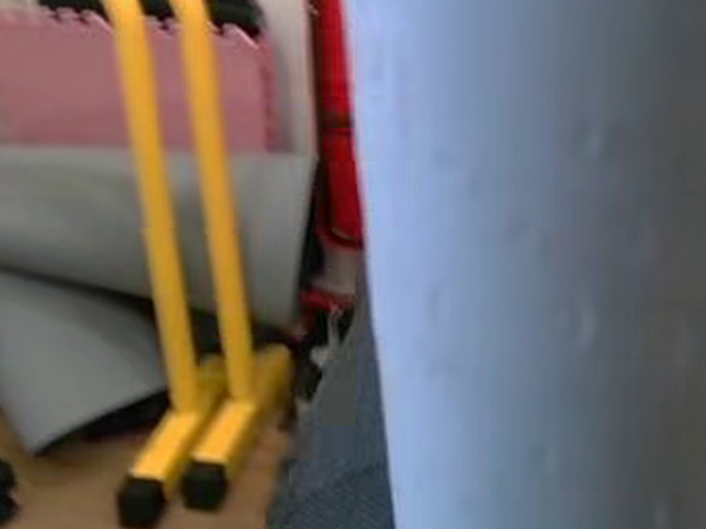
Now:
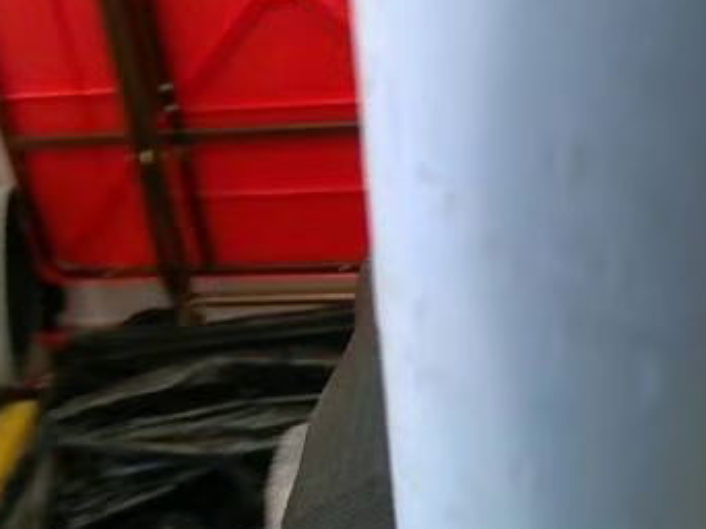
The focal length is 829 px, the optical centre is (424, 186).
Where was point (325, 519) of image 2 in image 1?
on the gripper
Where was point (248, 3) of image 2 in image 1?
hidden
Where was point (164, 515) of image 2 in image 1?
hidden
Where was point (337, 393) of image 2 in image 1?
on the gripper
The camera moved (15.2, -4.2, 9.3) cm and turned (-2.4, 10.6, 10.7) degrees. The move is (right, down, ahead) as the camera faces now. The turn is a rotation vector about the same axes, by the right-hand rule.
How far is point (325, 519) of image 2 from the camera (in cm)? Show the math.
Match in image 1: it moves with the camera, so can't triangulate
Depth ≈ 6.7 cm
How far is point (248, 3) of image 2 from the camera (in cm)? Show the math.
Match in image 1: hidden, so can't triangulate
Depth ≈ 95.0 cm
